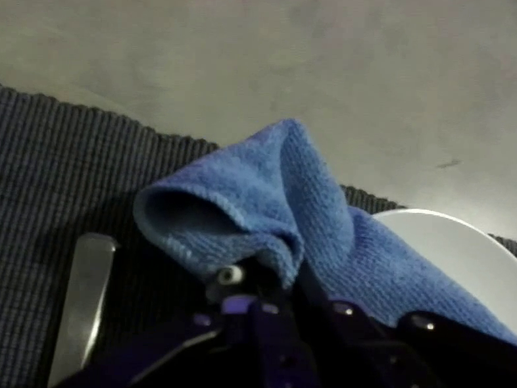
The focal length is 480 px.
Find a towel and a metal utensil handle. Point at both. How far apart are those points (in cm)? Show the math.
Towel: at (320, 213), depth: about 16.3 cm
Metal utensil handle: at (83, 306), depth: about 16.9 cm
Offset across the image: about 8.8 cm
Depth offset = 16.9 - 16.3 = 0.6 cm
Distance = sqrt(offset across the image^2 + depth offset^2) = sqrt(8.8^2 + 0.6^2) = 8.8 cm
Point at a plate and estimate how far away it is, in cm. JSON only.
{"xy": [479, 266], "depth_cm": 21.8}
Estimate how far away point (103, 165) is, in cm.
18.8
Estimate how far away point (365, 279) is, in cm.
16.5
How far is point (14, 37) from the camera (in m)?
0.197
